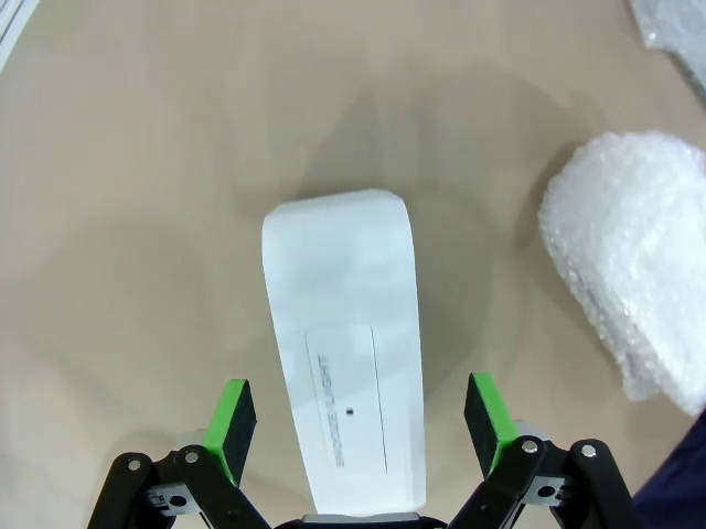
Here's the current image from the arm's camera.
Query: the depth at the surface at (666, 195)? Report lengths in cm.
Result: roughly 11.4 cm
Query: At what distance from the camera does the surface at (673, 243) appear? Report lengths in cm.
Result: roughly 11.8 cm
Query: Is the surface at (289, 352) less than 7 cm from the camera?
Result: no
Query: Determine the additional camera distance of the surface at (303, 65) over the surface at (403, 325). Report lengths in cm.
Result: roughly 4.1 cm
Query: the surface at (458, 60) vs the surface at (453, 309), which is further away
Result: the surface at (453, 309)
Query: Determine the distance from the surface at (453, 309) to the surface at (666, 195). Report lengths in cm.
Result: roughly 12.1 cm
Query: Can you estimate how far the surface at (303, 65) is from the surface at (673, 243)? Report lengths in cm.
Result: roughly 17.5 cm
